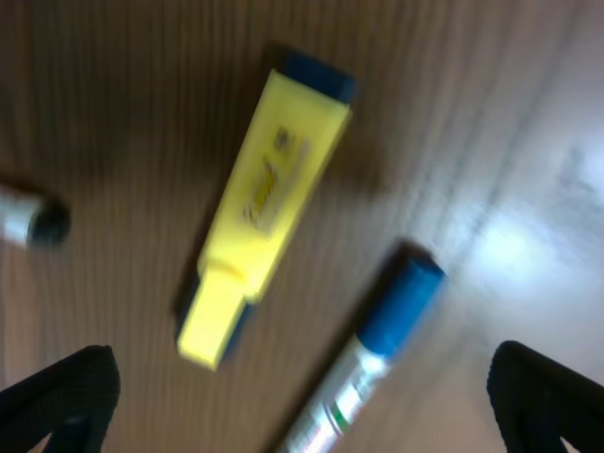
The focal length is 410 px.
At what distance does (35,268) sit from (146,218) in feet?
0.187

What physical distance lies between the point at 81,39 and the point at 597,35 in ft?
0.512

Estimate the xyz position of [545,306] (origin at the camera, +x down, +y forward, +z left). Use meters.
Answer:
(0.029, 0.150, -0.090)

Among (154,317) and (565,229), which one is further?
(154,317)

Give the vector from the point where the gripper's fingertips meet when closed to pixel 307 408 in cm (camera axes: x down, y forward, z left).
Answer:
(4.4, 8.1, -0.3)

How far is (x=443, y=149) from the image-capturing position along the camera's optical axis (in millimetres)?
132

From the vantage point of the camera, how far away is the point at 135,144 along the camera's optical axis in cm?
14.1

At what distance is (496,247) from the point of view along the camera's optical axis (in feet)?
0.469

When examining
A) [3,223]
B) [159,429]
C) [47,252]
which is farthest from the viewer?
[159,429]

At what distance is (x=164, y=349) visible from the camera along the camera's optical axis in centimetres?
17.5

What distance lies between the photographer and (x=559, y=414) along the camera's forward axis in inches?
2.72

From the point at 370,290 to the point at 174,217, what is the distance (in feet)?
0.256

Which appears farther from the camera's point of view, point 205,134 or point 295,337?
point 295,337

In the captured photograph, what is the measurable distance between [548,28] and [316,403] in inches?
6.06

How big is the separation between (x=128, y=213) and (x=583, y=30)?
0.518ft

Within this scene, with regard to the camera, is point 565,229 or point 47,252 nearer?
point 565,229

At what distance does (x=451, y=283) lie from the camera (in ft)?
0.493

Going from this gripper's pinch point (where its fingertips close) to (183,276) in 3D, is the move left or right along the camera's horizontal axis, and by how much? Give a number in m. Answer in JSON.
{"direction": "left", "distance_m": 0.046}

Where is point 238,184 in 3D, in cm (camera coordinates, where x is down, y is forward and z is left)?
(-1.4, 13.1, 2.0)

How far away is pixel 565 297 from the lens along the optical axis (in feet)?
0.485

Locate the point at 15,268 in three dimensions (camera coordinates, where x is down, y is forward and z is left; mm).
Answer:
(17, 167, 119)

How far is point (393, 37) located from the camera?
12.1 cm

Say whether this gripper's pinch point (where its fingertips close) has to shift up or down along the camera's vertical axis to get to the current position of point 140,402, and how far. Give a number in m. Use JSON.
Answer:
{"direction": "down", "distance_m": 0.047}

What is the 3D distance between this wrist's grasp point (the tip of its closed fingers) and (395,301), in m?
0.059

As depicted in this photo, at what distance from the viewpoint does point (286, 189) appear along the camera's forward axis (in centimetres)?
12.9

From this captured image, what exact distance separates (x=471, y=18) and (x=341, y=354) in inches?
5.01

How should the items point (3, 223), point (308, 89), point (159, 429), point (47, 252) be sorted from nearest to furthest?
point (308, 89) → point (3, 223) → point (47, 252) → point (159, 429)
